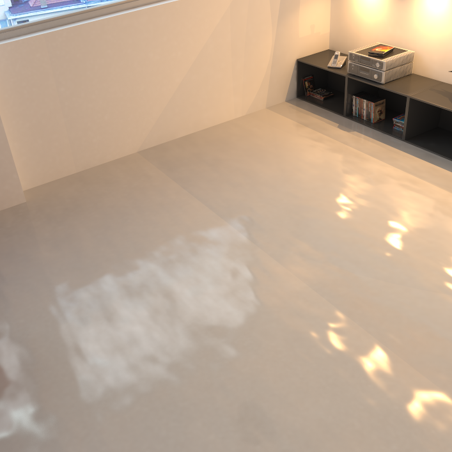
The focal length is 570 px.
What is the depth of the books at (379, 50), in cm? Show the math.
Edges: (369, 51), (392, 51)
Real span ≈ 19.8 cm
Apparent span = 392 − 369 = 23 px
Distance from the camera = focal length × real span / apparent span = 570 × 19.8 / 23 = 490.7 cm
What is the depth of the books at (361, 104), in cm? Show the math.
Edges: (362, 92), (360, 118)
Real span ≈ 23.1 cm
Apparent span = √((362 − 360)² + (118 − 92)²) = 26 px
Distance from the camera = focal length × real span / apparent span = 570 × 23.1 / 26 = 506.4 cm
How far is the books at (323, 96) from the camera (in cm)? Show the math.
Edges: (309, 95), (333, 95)
Real span ≈ 23.9 cm
Apparent span = 333 − 309 = 24 px
Distance from the camera = focal length × real span / apparent span = 570 × 23.9 / 24 = 567.6 cm
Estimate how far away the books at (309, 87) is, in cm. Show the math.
Edges: (307, 76), (309, 95)
Real span ≈ 19.4 cm
Apparent span = √((309 − 307)² + (95 − 76)²) = 19 px
Distance from the camera = focal length × real span / apparent span = 570 × 19.4 / 19 = 582.0 cm
